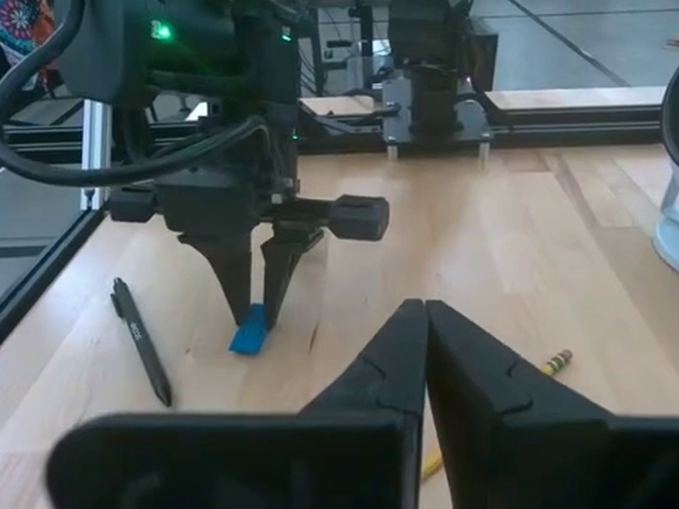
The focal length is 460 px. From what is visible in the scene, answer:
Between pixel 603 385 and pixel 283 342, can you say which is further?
pixel 283 342

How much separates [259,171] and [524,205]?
280 mm

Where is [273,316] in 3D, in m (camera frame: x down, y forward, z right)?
(0.044, 0.336, -0.046)

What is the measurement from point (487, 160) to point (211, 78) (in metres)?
0.35

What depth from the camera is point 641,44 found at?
3.25m

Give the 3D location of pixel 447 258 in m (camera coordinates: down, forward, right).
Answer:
(0.003, 0.384, 0.093)

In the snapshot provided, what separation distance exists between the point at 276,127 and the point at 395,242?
166mm

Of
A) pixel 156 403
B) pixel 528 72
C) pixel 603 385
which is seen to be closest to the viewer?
pixel 603 385

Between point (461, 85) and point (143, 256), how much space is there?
0.39 meters

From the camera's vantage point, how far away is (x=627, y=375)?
27.5 cm

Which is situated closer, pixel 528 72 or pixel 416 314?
pixel 416 314

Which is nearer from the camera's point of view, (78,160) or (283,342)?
(283,342)

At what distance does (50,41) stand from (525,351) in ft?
1.05

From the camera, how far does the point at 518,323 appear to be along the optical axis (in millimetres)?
319

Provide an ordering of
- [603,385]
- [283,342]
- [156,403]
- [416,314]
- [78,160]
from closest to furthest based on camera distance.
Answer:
[416,314] < [603,385] < [156,403] < [283,342] < [78,160]

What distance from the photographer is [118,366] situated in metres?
0.33

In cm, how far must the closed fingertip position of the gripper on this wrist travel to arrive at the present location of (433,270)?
27.1

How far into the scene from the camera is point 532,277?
1.163 feet

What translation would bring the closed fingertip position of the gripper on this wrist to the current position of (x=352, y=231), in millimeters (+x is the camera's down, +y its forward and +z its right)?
(-33, 184, -11)

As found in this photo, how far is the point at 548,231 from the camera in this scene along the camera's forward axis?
0.40 metres

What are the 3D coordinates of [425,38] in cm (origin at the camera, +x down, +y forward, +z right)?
(-22.1, 45.8, 8.8)

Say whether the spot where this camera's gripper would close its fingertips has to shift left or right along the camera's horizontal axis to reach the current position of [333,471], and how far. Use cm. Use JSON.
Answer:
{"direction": "left", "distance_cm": 2.1}

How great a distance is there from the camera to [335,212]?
0.29m

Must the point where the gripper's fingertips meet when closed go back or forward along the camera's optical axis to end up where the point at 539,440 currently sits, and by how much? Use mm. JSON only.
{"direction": "back", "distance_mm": 65}

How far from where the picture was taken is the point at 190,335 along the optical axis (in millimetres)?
343

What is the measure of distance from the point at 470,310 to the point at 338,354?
0.10 meters

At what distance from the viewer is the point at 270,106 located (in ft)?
0.92
